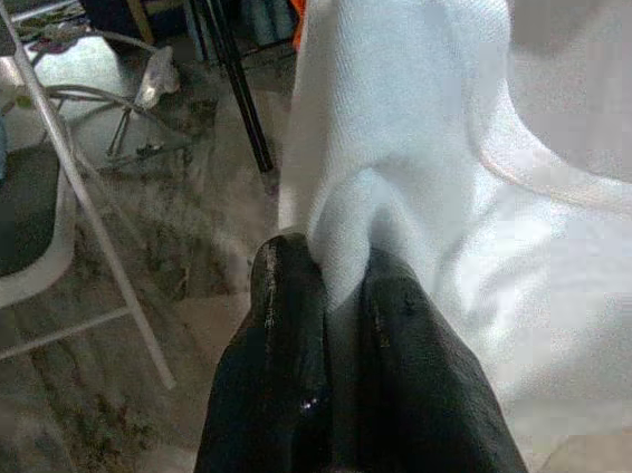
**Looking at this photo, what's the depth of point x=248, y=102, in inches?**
42.6 in

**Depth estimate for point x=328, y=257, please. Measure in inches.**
2.9 in

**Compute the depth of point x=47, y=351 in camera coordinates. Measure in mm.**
931 mm

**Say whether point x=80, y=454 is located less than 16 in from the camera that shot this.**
no

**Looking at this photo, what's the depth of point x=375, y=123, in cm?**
7.4 cm

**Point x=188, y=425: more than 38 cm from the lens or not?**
yes

